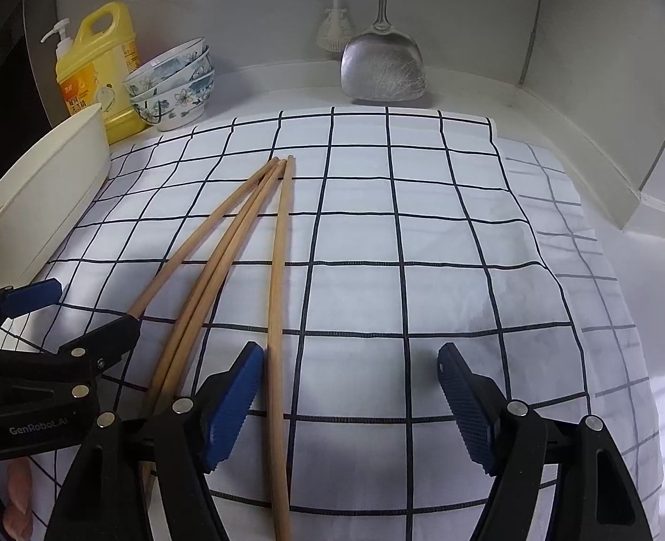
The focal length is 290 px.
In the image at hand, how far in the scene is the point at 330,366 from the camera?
0.388 feet

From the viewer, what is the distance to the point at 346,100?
304 mm

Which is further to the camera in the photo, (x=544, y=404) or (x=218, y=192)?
(x=218, y=192)

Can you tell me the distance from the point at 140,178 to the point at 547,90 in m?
0.497

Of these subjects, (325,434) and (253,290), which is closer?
(325,434)

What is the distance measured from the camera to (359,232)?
163 millimetres

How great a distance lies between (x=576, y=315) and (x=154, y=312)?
0.237 m

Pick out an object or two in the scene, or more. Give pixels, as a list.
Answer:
- tabletop (655, 289)

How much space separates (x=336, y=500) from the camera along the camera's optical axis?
8.4 centimetres

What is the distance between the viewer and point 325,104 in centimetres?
29.8

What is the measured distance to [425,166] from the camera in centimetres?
20.0

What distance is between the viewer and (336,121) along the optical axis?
22.5 cm

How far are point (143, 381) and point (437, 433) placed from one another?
5.40 inches

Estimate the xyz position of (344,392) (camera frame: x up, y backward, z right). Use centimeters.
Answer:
(-5.0, -11.1, 0.5)

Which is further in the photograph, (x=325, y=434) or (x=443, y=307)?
(x=443, y=307)

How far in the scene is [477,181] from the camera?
0.192 meters

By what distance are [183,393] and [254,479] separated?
0.050 meters

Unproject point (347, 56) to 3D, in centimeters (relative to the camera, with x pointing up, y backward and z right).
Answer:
(22.6, -24.4, 1.2)
